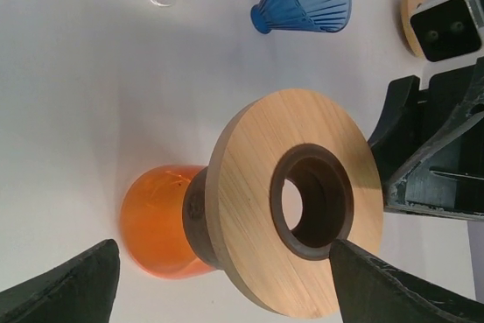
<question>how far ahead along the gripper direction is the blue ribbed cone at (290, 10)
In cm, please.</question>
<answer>26.9 centimetres.</answer>
